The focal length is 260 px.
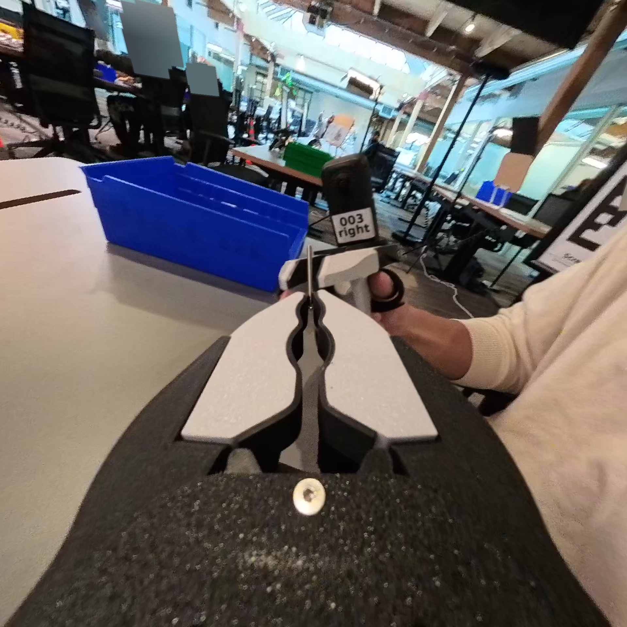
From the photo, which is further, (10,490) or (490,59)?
(490,59)

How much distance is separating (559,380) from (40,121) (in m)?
3.307

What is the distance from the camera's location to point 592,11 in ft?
8.602

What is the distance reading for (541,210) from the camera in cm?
262.1

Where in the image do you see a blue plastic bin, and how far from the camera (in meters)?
(190,217), 0.352 meters

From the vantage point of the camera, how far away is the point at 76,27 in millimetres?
1854

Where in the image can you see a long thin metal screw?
(310, 271)

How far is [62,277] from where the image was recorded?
316 mm

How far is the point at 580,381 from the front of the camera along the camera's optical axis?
0.824 ft

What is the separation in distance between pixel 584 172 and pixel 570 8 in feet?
7.387

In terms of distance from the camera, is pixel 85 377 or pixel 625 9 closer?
pixel 85 377

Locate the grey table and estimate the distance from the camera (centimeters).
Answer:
(85,322), 27.3 centimeters

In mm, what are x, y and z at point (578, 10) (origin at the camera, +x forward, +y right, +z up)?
(2653, 2672, 3051)

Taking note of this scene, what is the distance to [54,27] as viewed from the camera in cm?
176.0

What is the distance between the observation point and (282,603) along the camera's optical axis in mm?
38

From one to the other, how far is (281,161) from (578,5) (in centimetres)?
367.9

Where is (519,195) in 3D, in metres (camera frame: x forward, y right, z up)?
(3.026, 2.364, 1.362)

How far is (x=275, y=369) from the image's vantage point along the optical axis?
8.1 centimetres

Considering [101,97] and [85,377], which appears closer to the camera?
[85,377]

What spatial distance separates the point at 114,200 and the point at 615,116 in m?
6.223
